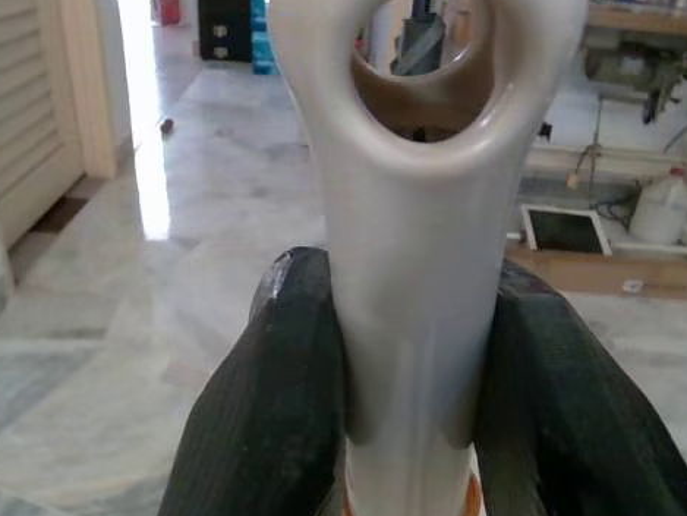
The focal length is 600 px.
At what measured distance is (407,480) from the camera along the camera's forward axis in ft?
0.30

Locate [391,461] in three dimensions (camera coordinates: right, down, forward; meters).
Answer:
(0.007, 0.029, 0.087)

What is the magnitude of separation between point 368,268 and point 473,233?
1.3 centimetres

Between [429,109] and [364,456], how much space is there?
5.1 centimetres

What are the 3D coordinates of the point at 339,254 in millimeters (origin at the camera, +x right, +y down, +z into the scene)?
(0, 0, 68)

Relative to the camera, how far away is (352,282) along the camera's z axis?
0.07m

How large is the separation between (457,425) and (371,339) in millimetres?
25

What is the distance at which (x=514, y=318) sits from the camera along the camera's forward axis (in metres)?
0.08

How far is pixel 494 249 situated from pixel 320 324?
2.3 cm

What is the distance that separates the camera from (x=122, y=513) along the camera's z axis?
3.159ft

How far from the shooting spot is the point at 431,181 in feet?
0.20

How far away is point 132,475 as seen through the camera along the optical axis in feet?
3.35

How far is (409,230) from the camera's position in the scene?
6.4cm

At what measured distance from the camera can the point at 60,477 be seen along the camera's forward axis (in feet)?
3.31

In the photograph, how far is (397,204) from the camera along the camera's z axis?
6.3 cm

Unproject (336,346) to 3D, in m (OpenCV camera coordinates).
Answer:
(-0.001, 0.010, 0.069)

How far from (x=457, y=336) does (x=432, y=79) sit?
0.03 meters
